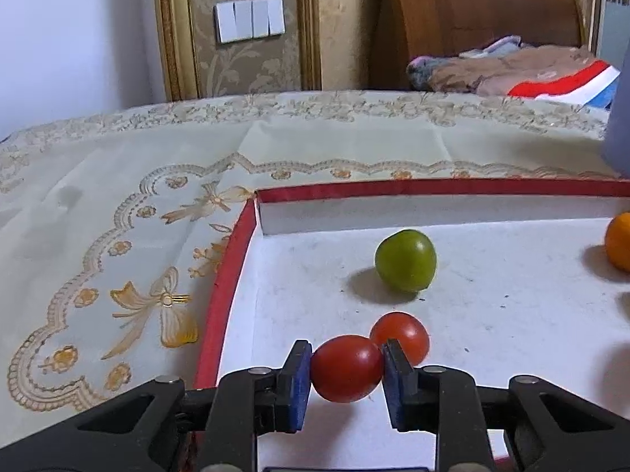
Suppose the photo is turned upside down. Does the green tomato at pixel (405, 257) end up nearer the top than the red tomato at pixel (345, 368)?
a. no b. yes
a.

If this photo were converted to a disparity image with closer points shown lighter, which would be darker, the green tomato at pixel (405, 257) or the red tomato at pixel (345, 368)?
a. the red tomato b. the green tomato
b.

